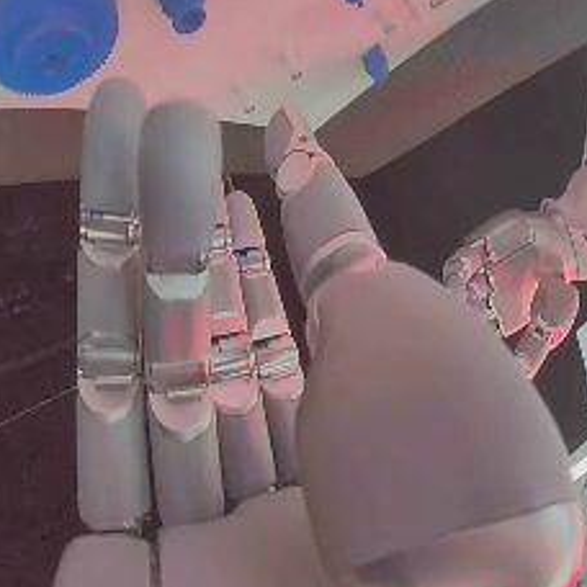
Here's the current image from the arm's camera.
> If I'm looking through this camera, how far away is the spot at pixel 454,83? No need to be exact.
44 cm
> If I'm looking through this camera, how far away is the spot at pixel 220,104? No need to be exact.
25 cm
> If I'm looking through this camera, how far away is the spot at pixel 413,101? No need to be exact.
44 cm
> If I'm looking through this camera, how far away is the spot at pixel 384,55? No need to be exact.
27 cm
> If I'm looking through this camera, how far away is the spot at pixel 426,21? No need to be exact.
24 cm
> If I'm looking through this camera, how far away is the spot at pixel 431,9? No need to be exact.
22 cm
